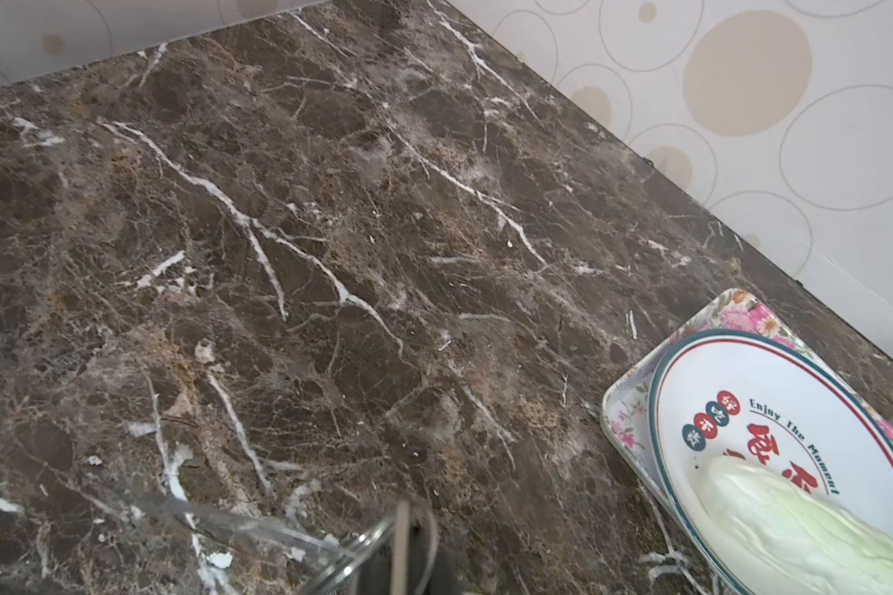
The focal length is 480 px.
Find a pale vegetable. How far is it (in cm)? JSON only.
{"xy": [816, 544], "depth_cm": 27.2}
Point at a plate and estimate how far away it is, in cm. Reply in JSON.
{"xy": [745, 398], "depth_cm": 36.6}
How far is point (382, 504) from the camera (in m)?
0.287
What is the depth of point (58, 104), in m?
0.395
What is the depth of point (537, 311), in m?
0.384
